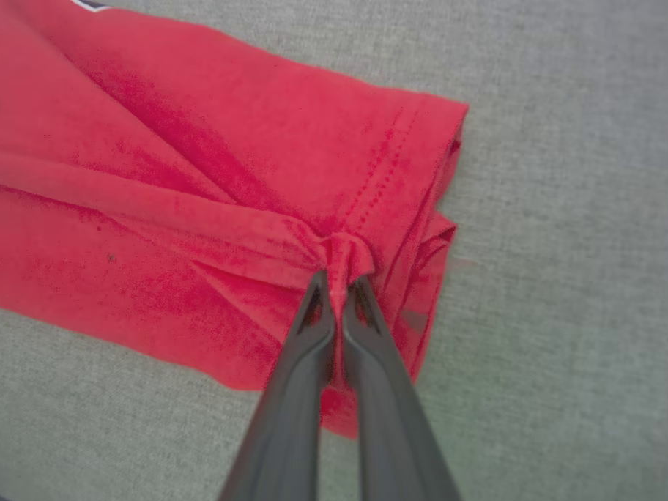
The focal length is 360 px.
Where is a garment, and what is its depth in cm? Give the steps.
Pixel: (130, 171)
Edge pixels: (100, 338), (194, 25)
Span in pixels = sqrt((194 - 100)^2 + (338 - 25)^2) = 327 px
Actual span ≈ 12.2 cm
Depth = focal length * actual span / span in pixels = 360 * 12.2 / 327 = 13.4 cm
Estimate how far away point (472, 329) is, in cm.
11.4
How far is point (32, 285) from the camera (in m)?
0.14
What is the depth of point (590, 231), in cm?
11.2
